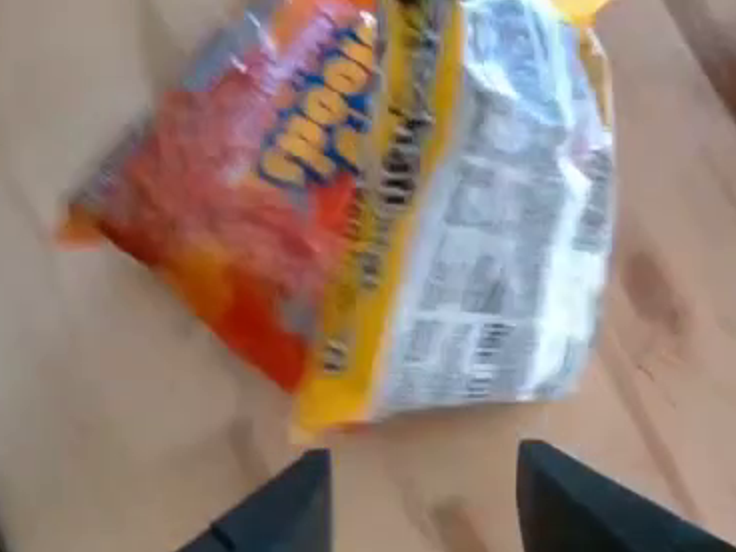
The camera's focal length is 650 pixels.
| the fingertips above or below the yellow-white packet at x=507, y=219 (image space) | below |
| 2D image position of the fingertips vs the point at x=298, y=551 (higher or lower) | higher |
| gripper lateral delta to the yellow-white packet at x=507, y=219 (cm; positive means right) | +2.2 |
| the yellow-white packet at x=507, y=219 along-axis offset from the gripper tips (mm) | 56 |
